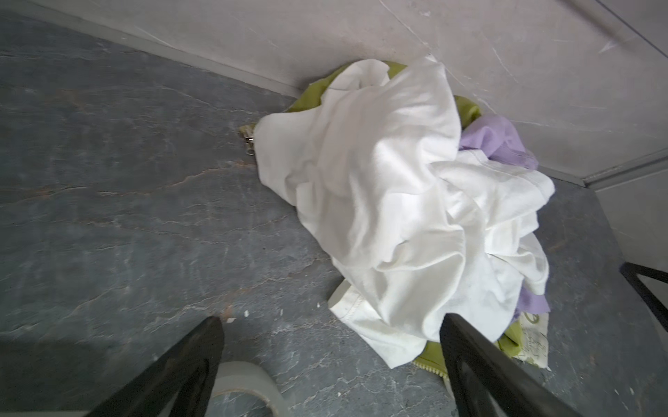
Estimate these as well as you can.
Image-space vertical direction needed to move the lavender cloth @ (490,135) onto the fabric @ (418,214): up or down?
Down.
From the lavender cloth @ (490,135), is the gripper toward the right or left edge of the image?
Left.
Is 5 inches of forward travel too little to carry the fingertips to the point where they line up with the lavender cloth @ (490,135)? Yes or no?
Yes.
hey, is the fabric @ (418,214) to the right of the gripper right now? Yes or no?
Yes.
